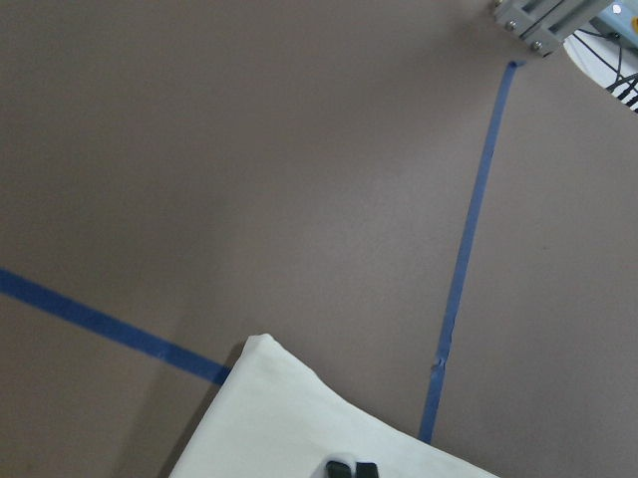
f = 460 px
Question: Which object, the point at (229,72) or the point at (83,286), has more distance to the camera?
(A) the point at (83,286)
(B) the point at (229,72)
Answer: (B)

Question: Tell me the distance from the viewpoint to the point at (57,241).
(A) 23.6 cm
(B) 45.2 cm
(C) 86.6 cm
(D) 166.0 cm
Answer: (A)

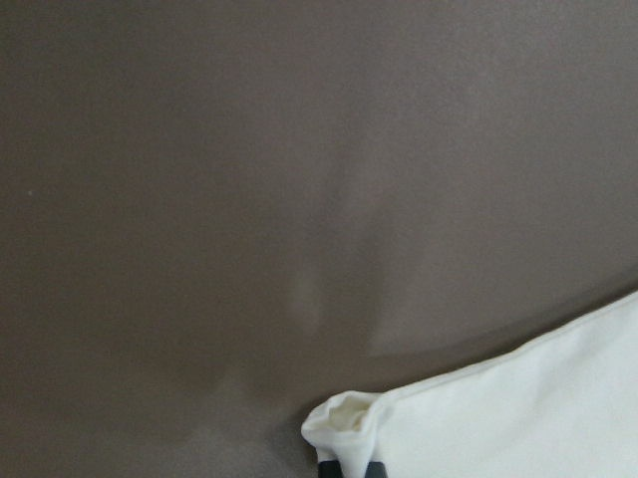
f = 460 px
Question: Tell me the distance from the viewpoint to the point at (345,100).
(A) 15.0 cm
(B) 22.0 cm
Answer: (A)

